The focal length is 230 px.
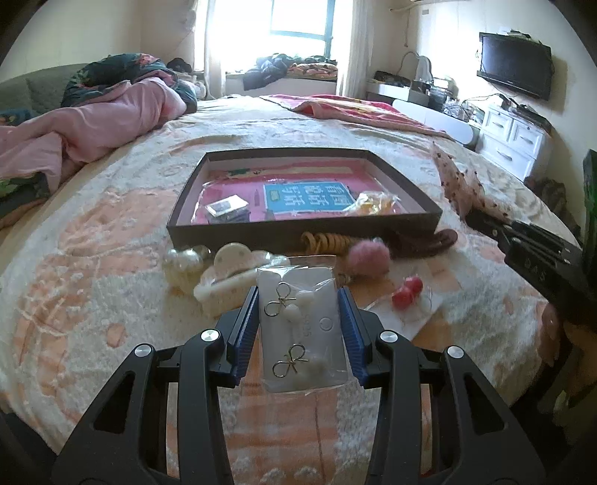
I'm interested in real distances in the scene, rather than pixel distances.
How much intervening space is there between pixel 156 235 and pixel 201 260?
11.7 centimetres

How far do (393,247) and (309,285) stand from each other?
14.9cm

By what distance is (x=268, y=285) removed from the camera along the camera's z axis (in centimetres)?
11.4

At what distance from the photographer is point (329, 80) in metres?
2.420

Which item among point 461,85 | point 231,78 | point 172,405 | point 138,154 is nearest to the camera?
point 172,405

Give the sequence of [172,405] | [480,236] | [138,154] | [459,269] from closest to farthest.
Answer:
[172,405]
[459,269]
[480,236]
[138,154]

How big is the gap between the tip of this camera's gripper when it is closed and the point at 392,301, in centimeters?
8.2

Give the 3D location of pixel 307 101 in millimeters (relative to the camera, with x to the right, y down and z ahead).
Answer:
(37, -527, 780)

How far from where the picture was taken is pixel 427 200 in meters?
0.265

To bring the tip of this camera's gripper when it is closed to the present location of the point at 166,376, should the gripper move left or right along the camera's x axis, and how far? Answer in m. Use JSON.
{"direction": "left", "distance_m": 0.045}

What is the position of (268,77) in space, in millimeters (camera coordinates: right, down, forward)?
(-355, -1908, 2235)

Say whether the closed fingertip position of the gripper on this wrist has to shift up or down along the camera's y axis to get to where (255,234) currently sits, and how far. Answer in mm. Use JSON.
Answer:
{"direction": "up", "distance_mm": 38}

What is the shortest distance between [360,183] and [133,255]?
13.42 inches

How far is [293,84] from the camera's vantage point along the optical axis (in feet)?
7.786

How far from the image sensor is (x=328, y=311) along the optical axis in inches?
4.29

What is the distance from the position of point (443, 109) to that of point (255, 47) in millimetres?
2467

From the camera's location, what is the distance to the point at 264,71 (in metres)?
2.201

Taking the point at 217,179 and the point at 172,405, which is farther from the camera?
the point at 217,179

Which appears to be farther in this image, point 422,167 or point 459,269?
point 422,167

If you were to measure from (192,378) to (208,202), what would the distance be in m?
0.268

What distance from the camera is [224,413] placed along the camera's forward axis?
0.347 ft

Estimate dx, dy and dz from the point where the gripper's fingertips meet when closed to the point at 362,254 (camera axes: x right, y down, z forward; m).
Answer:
(0.052, -0.021, 0.051)

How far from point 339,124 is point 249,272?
697mm

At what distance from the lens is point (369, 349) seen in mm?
72

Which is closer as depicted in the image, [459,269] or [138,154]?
[459,269]

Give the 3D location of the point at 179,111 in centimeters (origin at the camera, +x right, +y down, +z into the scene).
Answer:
(-55.1, -58.7, 85.2)

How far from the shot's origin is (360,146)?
0.560 metres
